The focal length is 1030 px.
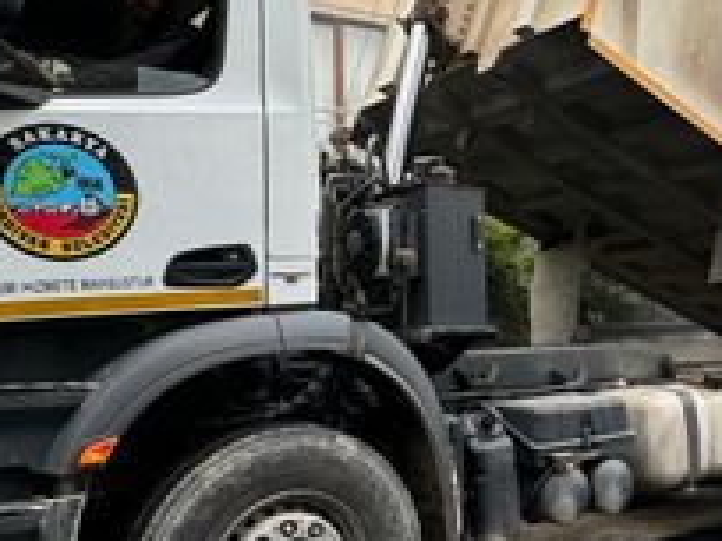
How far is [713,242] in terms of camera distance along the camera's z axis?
5615mm

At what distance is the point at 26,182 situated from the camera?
3244mm

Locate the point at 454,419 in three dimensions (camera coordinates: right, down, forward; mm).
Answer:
(388, 599, 4193)

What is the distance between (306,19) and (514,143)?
6.70ft

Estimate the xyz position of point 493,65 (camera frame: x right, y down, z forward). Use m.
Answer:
(0.61, -0.92, 4.67)

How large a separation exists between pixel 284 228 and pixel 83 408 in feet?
2.72

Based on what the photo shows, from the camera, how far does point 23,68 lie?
3246 millimetres

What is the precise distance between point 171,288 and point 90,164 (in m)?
0.42

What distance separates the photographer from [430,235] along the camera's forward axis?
3.99m

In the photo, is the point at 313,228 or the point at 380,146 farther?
the point at 380,146

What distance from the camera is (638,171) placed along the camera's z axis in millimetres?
5225

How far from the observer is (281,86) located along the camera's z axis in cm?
362

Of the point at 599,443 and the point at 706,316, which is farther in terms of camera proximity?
the point at 706,316

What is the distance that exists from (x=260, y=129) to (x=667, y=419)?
2.48 meters

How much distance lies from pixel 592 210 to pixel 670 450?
1.70 meters

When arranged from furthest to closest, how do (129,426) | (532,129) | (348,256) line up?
(532,129) > (348,256) > (129,426)

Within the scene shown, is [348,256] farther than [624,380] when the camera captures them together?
No

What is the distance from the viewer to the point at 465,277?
4.05 metres

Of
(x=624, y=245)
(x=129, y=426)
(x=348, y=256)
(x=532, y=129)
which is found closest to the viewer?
(x=129, y=426)

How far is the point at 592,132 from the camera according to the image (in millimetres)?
4999

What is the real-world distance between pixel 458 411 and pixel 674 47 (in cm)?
187

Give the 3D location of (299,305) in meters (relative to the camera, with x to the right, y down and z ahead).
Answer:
(-0.18, 0.12, 3.63)

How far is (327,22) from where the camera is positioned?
1181cm
